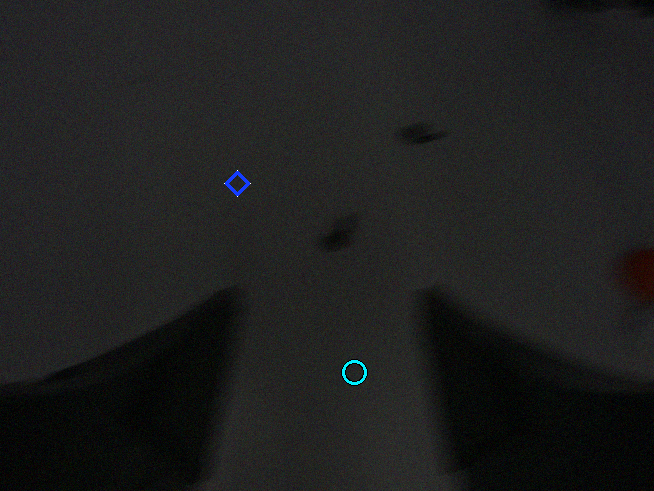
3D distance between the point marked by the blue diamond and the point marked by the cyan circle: 17.2 centimeters
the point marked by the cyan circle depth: 30.1 centimeters
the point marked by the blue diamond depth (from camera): 31.5 centimeters
